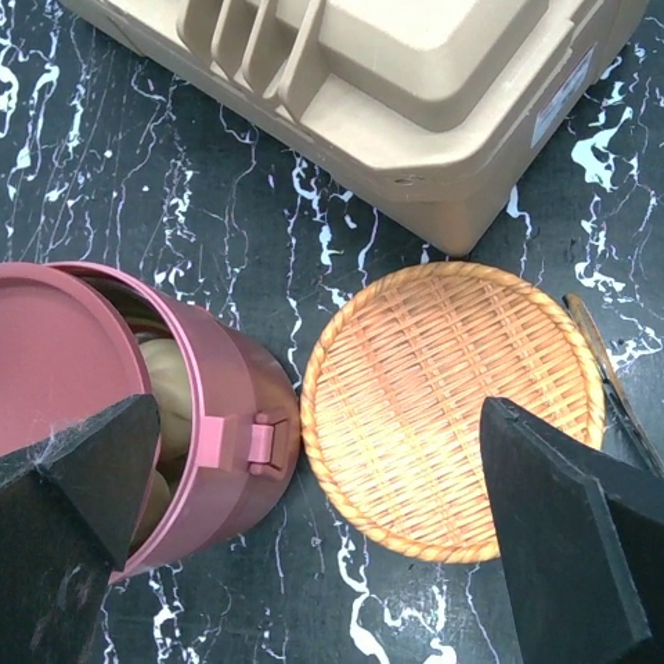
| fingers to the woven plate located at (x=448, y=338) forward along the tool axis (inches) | 6.2 |
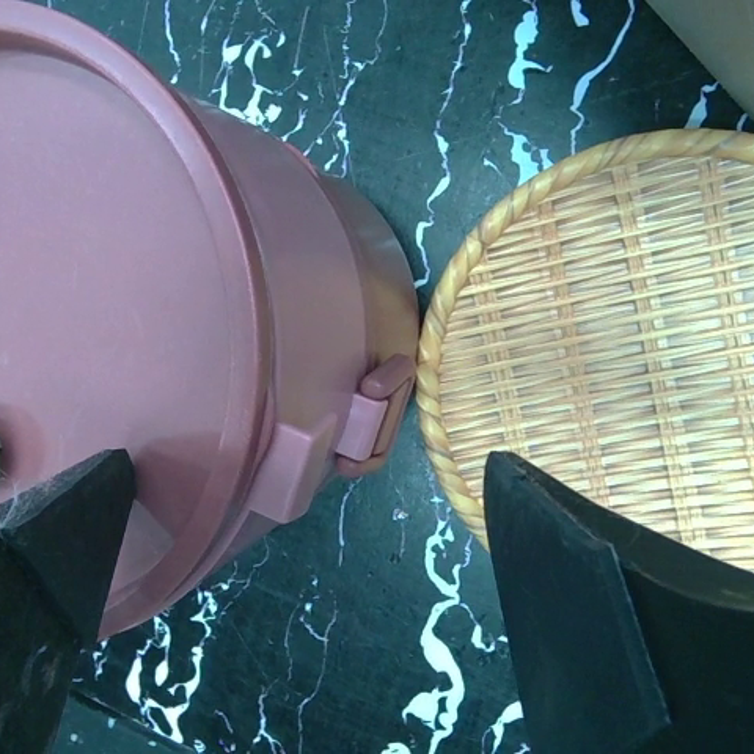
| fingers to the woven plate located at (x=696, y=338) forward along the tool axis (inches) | 3.4 |
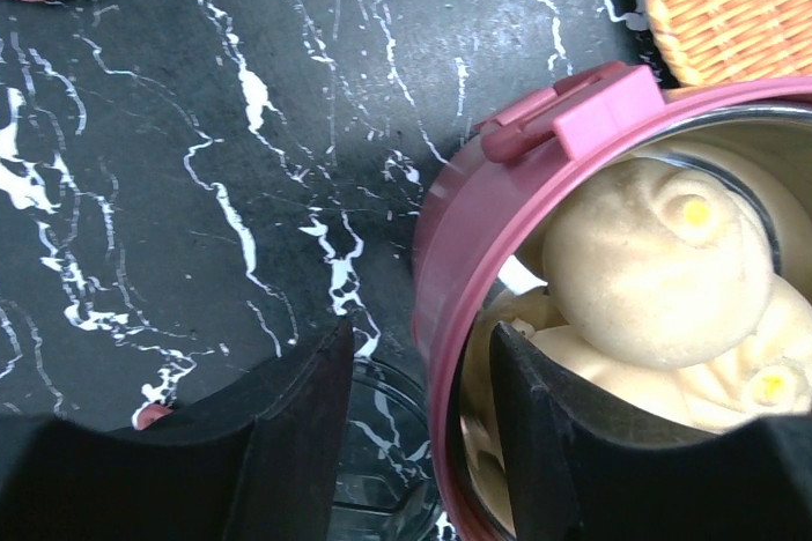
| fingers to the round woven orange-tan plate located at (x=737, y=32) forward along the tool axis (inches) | 6.0 |
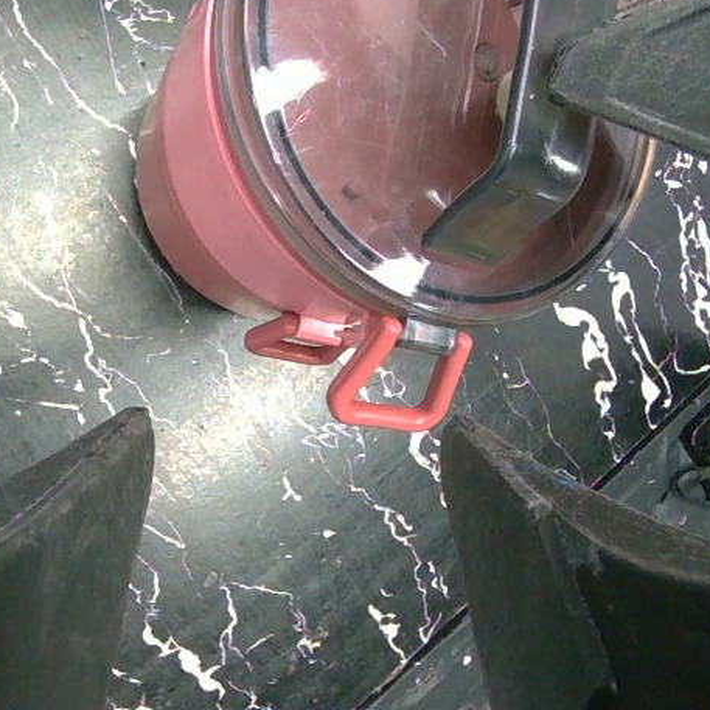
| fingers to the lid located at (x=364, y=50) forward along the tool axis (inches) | 3.5 |
